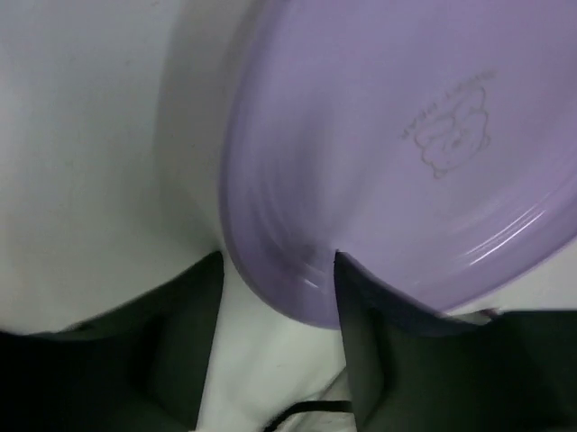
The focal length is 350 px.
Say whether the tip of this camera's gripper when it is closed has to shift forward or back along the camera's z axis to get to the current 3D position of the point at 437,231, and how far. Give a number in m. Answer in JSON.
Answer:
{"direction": "forward", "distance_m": 0.028}

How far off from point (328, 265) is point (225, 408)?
0.552 feet

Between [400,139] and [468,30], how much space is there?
40 millimetres

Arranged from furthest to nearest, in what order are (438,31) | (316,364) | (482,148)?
(316,364), (482,148), (438,31)

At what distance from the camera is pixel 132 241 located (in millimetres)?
131

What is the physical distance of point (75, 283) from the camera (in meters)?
0.13

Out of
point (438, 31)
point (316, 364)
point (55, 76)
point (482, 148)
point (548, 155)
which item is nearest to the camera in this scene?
point (55, 76)

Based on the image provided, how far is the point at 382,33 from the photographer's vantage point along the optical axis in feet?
0.34

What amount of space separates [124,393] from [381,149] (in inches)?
4.27

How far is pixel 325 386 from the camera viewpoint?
0.988 ft

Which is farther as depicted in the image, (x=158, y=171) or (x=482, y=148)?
(x=482, y=148)

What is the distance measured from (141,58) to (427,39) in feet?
0.28

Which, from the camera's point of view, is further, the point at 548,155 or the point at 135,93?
the point at 548,155

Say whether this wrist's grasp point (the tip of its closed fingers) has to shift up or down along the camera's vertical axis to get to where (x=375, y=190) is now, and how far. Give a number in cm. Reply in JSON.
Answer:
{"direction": "up", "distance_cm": 2.9}

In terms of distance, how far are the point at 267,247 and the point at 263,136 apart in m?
0.05

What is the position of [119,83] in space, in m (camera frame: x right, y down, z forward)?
(-0.047, -0.036, 0.095)

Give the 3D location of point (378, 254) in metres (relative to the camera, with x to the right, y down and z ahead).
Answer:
(0.041, 0.018, 0.170)

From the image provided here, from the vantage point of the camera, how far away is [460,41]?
0.11 m

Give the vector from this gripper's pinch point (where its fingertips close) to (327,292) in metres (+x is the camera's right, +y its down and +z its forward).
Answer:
(0.023, 0.017, 0.016)

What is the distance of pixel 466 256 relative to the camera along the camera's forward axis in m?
0.19

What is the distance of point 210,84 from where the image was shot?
0.338 feet

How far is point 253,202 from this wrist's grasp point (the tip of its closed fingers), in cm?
3.5

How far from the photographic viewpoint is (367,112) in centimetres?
11.8

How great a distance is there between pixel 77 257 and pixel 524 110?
18.4 cm

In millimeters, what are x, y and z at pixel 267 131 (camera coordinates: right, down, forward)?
(-8, -26, 110)

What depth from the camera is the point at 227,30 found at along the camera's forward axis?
95 mm

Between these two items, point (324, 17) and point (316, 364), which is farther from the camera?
point (316, 364)
